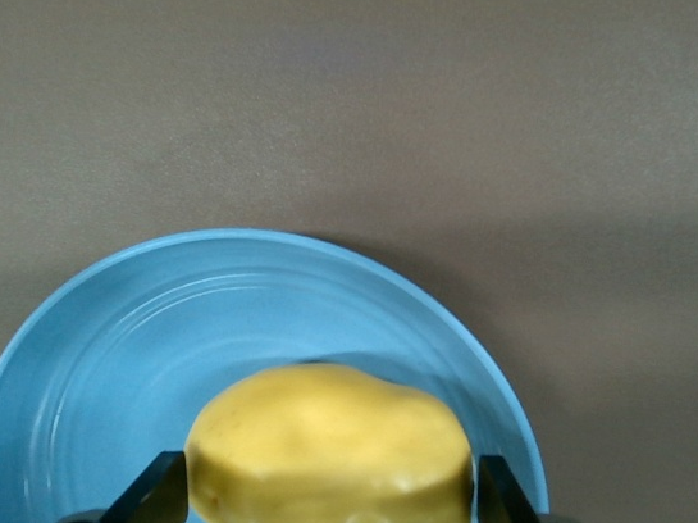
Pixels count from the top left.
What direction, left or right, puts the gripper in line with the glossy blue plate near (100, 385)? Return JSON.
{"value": "left"}
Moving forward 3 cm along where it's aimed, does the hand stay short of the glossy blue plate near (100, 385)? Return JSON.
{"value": false}
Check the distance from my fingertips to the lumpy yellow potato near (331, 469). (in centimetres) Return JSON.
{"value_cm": 2.8}
